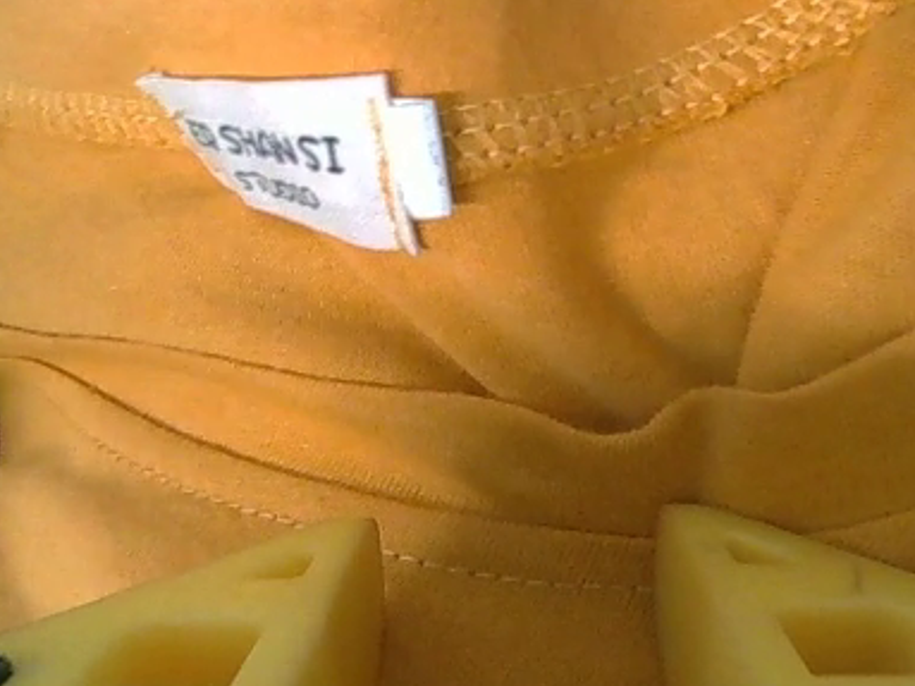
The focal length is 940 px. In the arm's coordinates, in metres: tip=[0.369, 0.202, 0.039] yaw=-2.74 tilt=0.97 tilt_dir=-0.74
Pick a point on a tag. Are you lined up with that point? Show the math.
Tag: pixel (295, 154)
Where the gripper would land if lowered vertically: (545, 561)
Error right in the image ≈ -0.016 m
Error up in the image ≈ 0.042 m
Image right, in the arm's axes = (cos(yaw), sin(yaw)) = (cos(-2.74), sin(-2.74)) = (-0.920, -0.391)
Image up, in the arm's axes = (-sin(yaw), cos(yaw)) = (0.391, -0.920)
Move = error right × image right + error up × image up = -0.016 × (-0.920, -0.391) + 0.042 × (0.391, -0.920) = (0.031, -0.032) m
New position = tip + move = (0.369, 0.202) + (0.031, -0.032) = (0.400, 0.170) m
Distance to move = √(0.031² + (-0.032)²) = 0.045 m
Lined up (within 0.02 m)? 0.045 ≥ 0.02, so no
